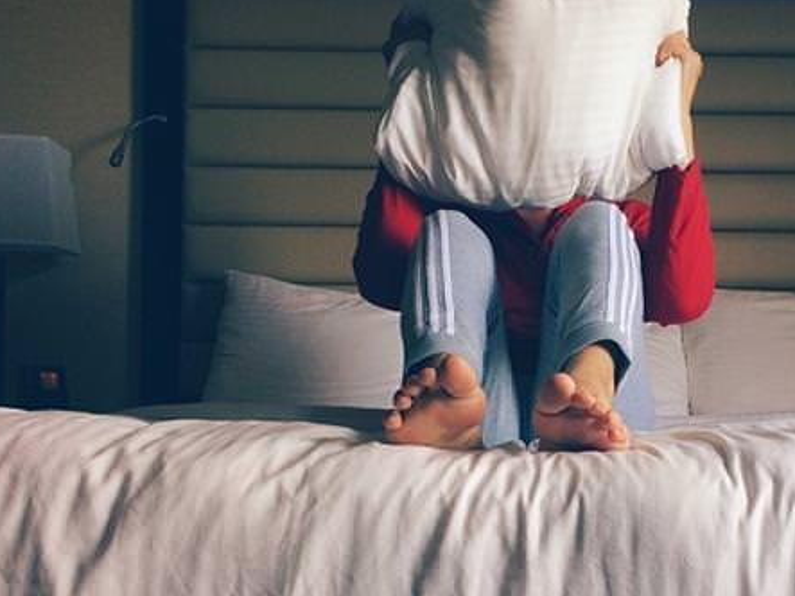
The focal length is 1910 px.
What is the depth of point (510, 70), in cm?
278.8
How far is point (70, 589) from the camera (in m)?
2.243
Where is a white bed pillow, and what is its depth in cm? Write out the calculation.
Location: (350, 349)
Edge pixels: (218, 338), (684, 374)
Apparent span = √((684 − 218)² + (374 − 338)²) = 467 px
Actual span ≈ 97.7 cm
Distance = focal length × actual span / apparent span = 1910 × 97.7 / 467 = 399.6 cm
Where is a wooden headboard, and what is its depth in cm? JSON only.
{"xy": [322, 103], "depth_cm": 437.9}
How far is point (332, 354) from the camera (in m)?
3.942
